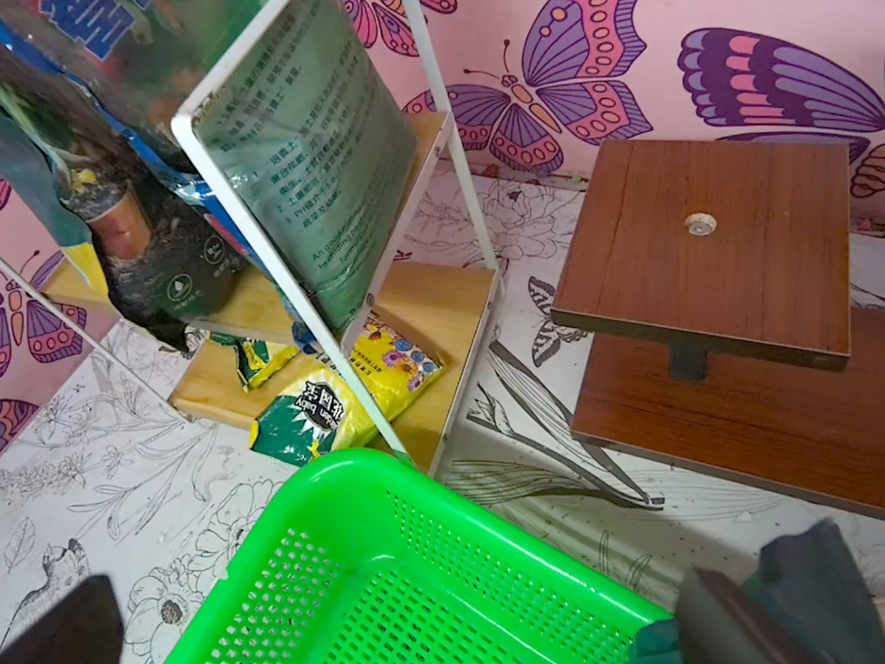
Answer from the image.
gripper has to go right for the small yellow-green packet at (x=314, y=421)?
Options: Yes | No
No
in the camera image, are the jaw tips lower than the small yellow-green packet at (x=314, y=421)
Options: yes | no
yes
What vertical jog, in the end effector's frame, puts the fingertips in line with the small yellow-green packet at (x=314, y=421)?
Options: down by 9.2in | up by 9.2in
down by 9.2in
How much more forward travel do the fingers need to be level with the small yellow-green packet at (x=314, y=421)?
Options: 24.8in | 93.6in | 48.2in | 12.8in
12.8in
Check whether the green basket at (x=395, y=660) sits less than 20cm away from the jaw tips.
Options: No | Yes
No
